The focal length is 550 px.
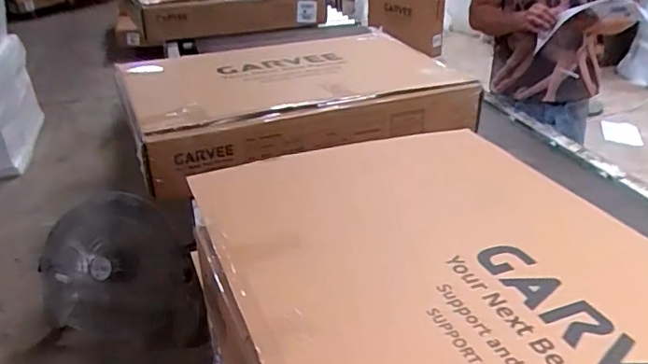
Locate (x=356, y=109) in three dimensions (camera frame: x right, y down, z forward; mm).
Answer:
(77, -173, 1309)

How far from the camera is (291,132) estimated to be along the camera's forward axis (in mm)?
1250

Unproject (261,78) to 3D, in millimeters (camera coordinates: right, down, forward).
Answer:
(-166, -275, 1460)

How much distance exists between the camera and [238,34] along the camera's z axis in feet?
7.259

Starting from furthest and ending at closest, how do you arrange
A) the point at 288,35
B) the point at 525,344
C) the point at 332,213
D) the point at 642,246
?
the point at 288,35, the point at 332,213, the point at 642,246, the point at 525,344

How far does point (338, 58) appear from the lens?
161.0cm

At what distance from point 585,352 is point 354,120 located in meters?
0.819

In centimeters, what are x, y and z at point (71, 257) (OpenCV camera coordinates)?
(-84.8, 25.2, 183.9)

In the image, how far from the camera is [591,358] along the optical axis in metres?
0.593

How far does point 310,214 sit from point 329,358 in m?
0.469

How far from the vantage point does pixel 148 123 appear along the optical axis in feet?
3.865

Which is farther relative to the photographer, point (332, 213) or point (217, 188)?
point (332, 213)

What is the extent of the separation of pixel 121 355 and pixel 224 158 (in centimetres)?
95.0

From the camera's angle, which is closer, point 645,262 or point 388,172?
point 645,262

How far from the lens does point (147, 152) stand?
1135mm

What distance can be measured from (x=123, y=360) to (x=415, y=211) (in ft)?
3.863

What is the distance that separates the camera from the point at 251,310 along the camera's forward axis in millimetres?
686

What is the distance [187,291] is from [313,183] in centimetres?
98.9

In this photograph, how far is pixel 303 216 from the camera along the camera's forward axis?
1.061 m

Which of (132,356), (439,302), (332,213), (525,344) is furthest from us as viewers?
(132,356)

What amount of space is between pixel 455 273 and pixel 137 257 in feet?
4.521

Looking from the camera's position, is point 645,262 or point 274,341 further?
point 645,262

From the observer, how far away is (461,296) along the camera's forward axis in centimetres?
68.5
